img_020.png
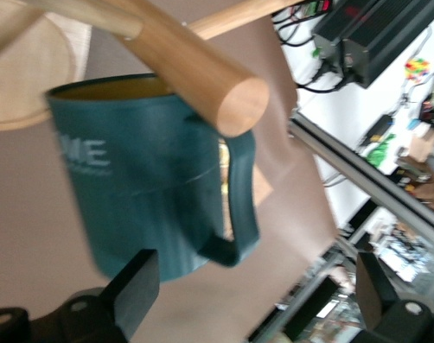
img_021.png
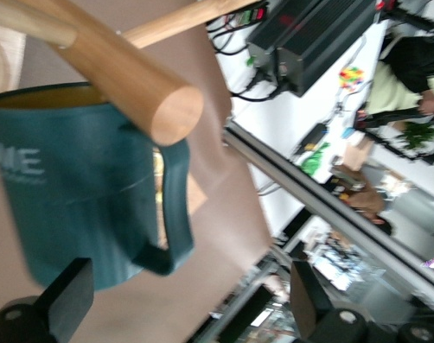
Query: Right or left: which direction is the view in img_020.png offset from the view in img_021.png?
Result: left
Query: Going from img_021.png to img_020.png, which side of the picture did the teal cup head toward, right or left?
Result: right
